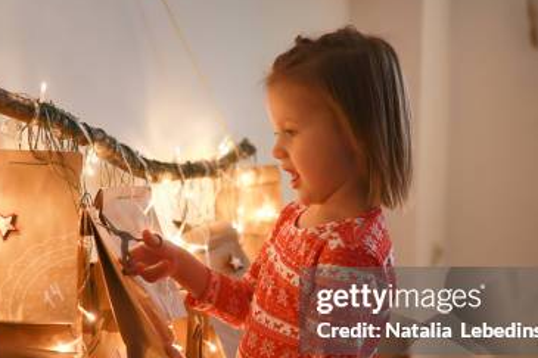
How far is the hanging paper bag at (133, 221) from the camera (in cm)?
98.5
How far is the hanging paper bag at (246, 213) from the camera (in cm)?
152.1
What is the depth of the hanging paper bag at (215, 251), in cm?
128.8
